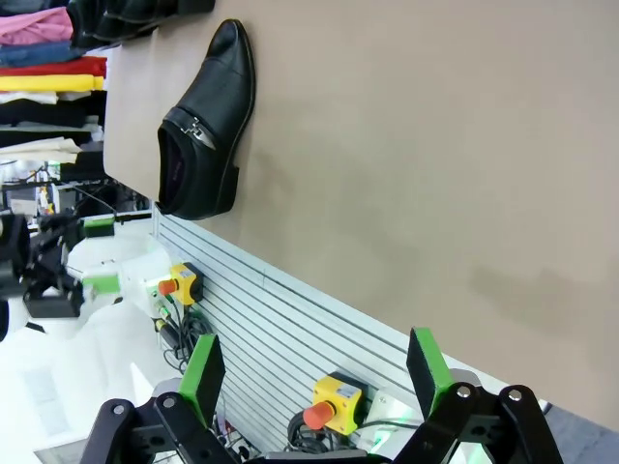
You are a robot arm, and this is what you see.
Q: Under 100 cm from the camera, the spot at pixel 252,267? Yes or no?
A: yes
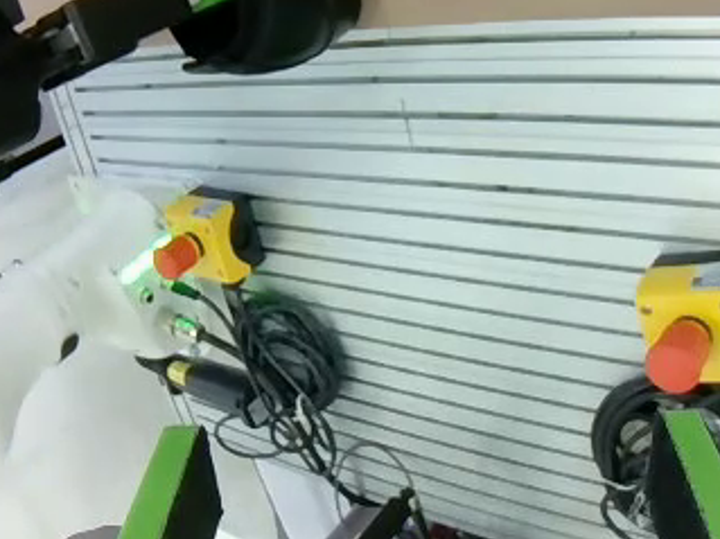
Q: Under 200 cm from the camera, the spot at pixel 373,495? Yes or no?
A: yes
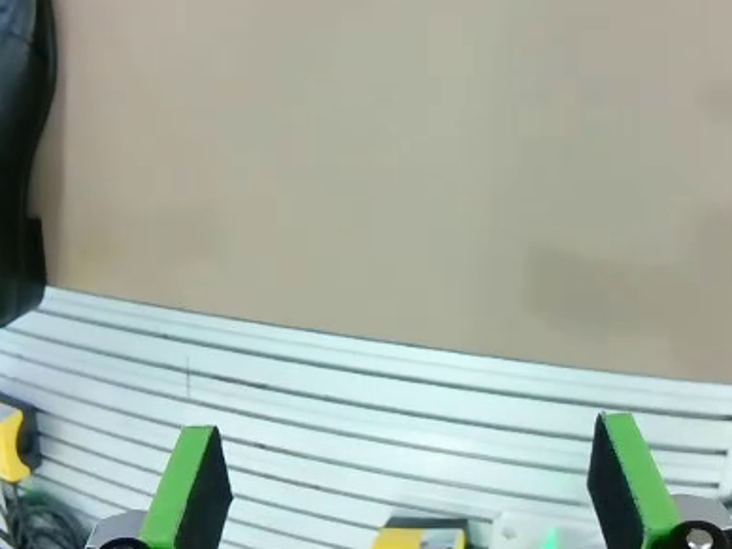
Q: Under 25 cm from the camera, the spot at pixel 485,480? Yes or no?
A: no
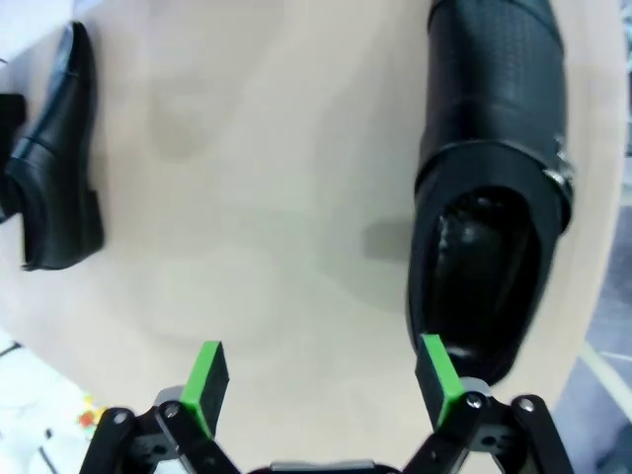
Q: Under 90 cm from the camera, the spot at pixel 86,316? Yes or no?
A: yes
